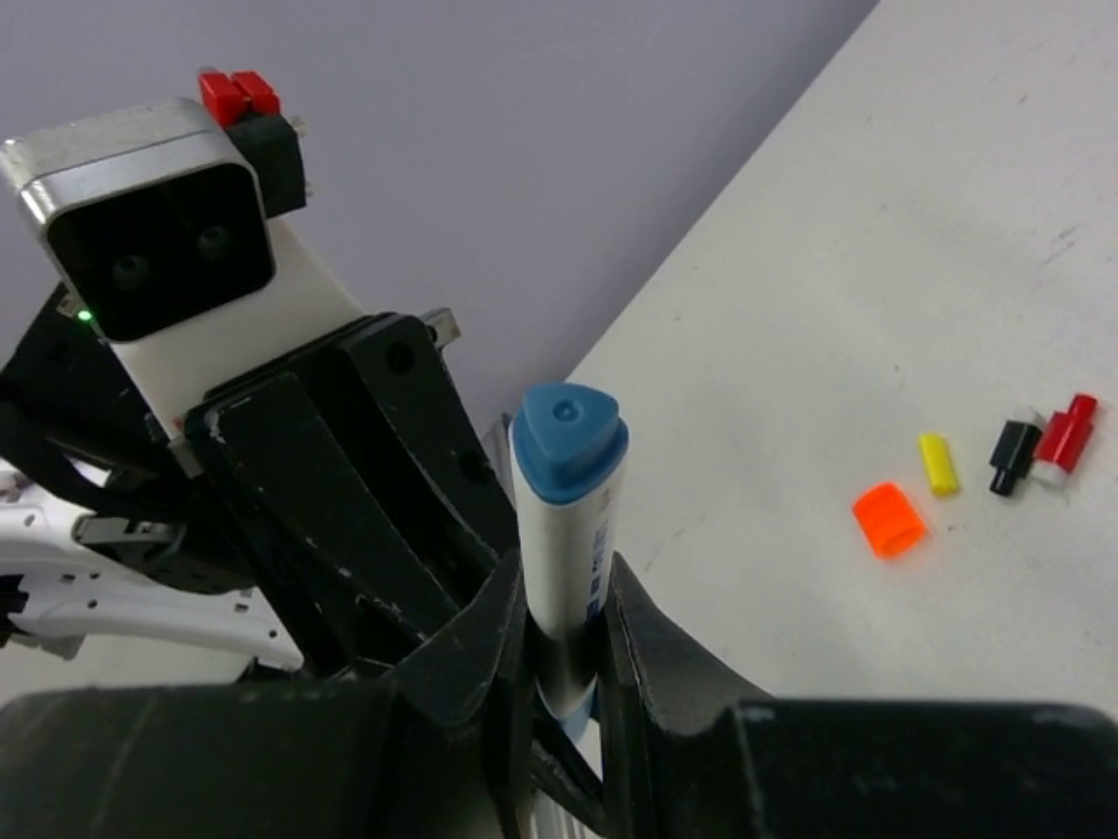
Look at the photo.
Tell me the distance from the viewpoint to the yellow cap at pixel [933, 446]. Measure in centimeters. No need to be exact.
Roughly 34 centimeters.
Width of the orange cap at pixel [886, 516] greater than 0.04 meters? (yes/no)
no
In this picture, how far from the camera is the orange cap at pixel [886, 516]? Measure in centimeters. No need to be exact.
Roughly 34 centimeters.
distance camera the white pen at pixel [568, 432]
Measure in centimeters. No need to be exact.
The camera is 7 centimeters from the white pen at pixel [568, 432].
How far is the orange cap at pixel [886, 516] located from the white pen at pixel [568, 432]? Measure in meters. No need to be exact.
They're about 0.31 meters apart.
